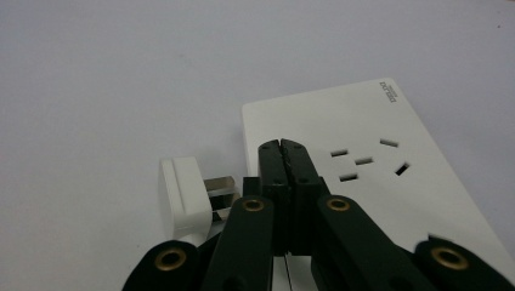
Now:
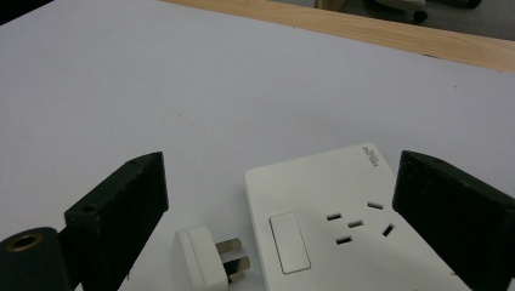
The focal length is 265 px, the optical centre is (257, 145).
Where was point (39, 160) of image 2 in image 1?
[35, 98]
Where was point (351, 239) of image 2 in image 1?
[358, 177]
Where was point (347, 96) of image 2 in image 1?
[367, 37]
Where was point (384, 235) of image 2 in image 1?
[397, 174]
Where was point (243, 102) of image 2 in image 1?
[249, 43]
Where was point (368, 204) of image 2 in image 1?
[381, 141]
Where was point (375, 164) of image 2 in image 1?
[393, 100]
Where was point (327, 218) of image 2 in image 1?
[331, 154]
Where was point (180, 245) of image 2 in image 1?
[163, 173]
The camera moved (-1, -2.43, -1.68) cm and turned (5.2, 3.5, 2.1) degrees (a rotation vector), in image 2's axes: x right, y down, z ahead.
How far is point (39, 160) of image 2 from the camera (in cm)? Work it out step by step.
In image 1: (35, 98)
Lens distortion: small
Without the rotation = (35, 98) rotated by (-5.2, -3.5, -2.1) degrees = (7, 129)
Disparity in x = 7 − 39 = -32 px
Pixels from centre = 7 − 257 = -250 px
Depth = (focal length × move right − pixels from centre × move ahead) ÷ disparity = (265 × (-1) − (-250) × (-1.68)) ÷ (-32) = (-265 − 420) ÷ (-32) = -685 ÷ (-32) = 21.4 cm
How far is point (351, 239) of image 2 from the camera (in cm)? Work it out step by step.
In image 1: (358, 177)
Lens distortion: small
Without the rotation = (358, 177) rotated by (-5.2, -3.5, -2.1) degrees = (343, 197)
Disparity in y = 197 − 239 = -42 px
Pixels from centre = 197 − 145 = 52 px
Depth = (focal length × move down − pixels from centre × move ahead) ÷ disparity = (265 × (-2.43) − 52 × (-1.68)) ÷ (-42) = (-643.95 − (-87.36)) ÷ (-42) = -556.59 ÷ (-42) = 13.3 cm
